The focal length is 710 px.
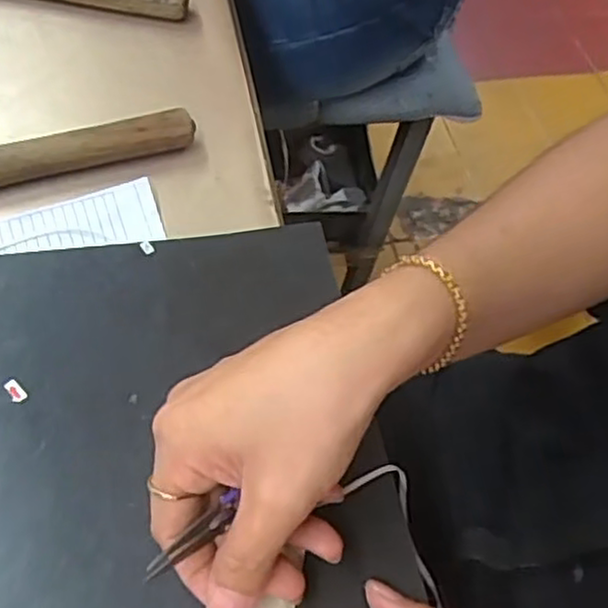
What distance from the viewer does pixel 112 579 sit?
0.280 metres

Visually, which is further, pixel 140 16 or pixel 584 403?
pixel 140 16

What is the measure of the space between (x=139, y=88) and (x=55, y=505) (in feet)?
0.911

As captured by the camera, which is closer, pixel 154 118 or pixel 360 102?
pixel 154 118

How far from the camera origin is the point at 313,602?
287mm

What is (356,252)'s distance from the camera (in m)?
1.083

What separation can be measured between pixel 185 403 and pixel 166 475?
27mm

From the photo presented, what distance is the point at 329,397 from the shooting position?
24.6 centimetres

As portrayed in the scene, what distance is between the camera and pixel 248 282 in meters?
0.359

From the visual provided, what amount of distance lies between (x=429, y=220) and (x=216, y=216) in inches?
39.28

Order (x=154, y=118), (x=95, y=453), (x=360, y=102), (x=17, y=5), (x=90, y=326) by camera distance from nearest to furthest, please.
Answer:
(x=95, y=453)
(x=90, y=326)
(x=154, y=118)
(x=17, y=5)
(x=360, y=102)

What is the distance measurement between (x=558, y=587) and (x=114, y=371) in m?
0.241

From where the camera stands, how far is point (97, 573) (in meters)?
0.280

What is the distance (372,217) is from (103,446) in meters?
0.751

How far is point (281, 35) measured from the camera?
674mm

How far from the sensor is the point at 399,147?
0.877 metres

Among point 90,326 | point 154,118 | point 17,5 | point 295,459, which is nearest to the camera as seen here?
point 295,459

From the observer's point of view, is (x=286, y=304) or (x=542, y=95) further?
(x=542, y=95)

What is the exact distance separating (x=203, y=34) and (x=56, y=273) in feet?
0.750

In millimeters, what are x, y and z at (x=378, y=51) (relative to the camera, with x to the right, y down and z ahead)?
(73, -254, 723)

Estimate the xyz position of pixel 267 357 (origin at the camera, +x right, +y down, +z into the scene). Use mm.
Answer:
(-14, 19, 255)

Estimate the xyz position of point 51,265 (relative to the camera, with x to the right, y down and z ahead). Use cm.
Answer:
(-12.7, -2.0, 34.8)

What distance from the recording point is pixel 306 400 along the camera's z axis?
0.801 feet
